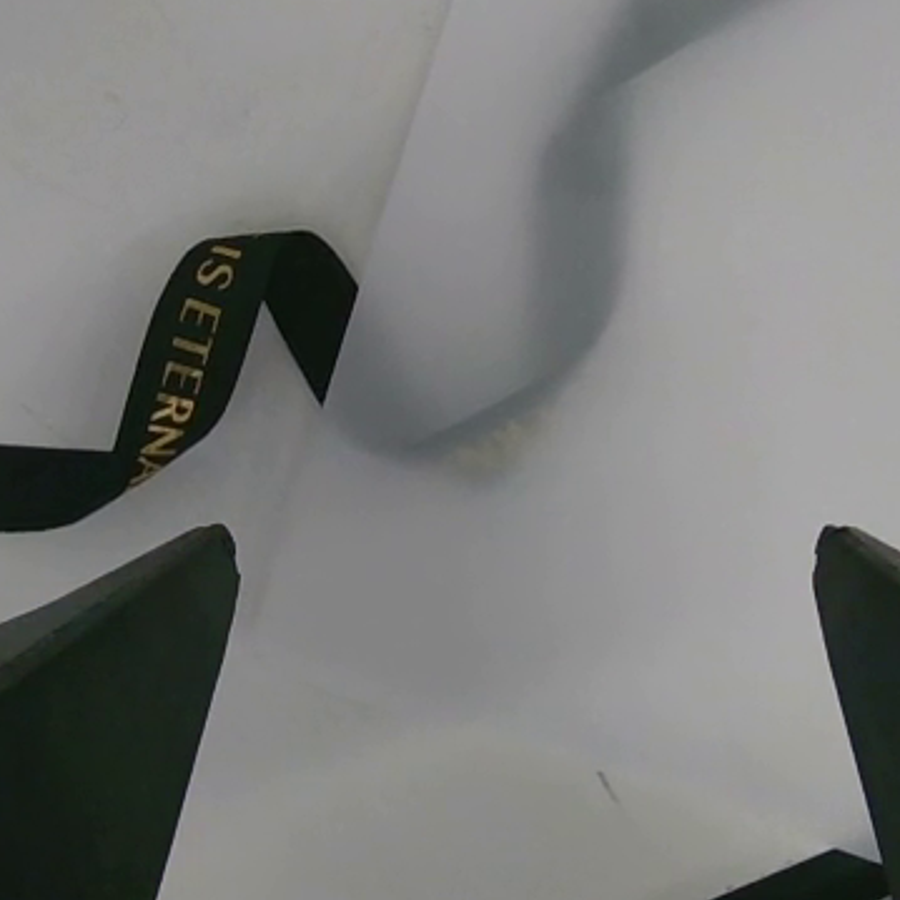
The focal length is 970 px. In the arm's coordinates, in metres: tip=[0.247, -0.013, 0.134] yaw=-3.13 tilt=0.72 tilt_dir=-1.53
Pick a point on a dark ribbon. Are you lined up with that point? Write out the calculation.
Dark ribbon: at (201, 359)
Where the gripper would land if it went straight down: (570, 476)
Error right in the picture ≈ -0.100 m
Error up in the picture ≈ 0.034 m
Picture right, in the arm's axes = (cos(yaw), sin(yaw)) = (cos(-3.13), sin(-3.13)) = (-1.000, -0.012)
Picture up, in the arm's axes = (-sin(yaw), cos(yaw)) = (0.012, -1.000)
Move = error right * picture right + error up * picture up = -0.100 * (-1.000, -0.012) + 0.034 * (0.012, -1.000) = (0.100, -0.033) m
Goal = tip + move = (0.247, -0.013) + (0.100, -0.033) = (0.347, -0.046) m
Length of the move = sqrt(0.100^2 + (-0.033)^2) = 0.105 m
Lined up (within 0.02 m)? 0.105 >= 0.02, so no
